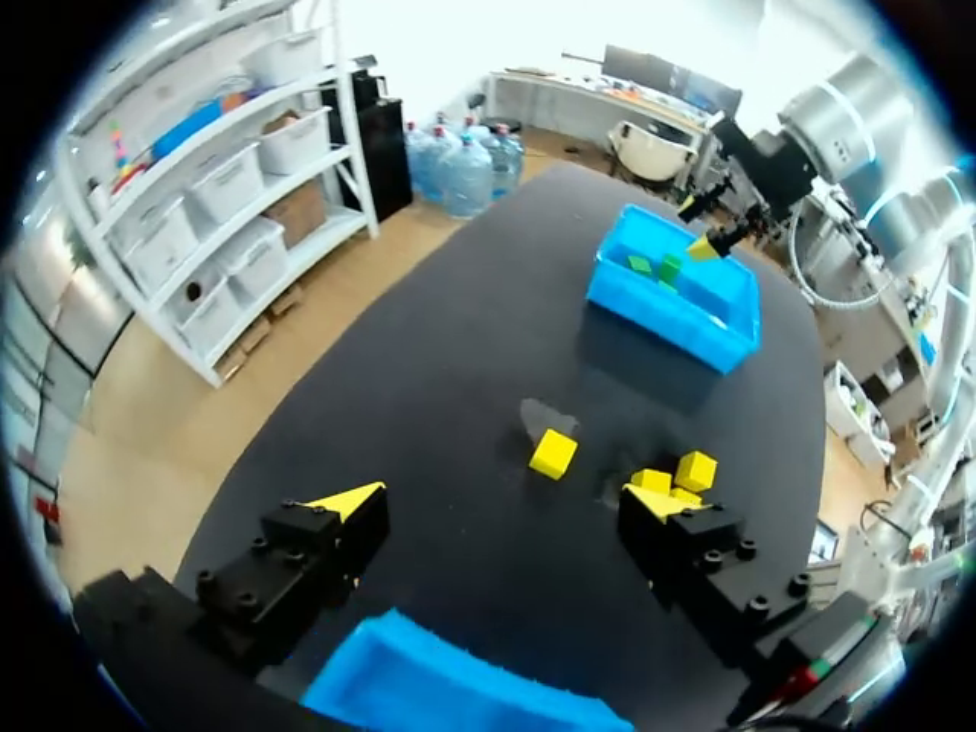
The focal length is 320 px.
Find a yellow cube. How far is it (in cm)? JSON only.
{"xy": [554, 453], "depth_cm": 26.5}
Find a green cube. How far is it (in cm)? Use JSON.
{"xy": [638, 263], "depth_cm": 39.0}
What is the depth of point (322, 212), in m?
1.25
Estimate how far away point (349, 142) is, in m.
0.99
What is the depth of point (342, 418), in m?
0.30
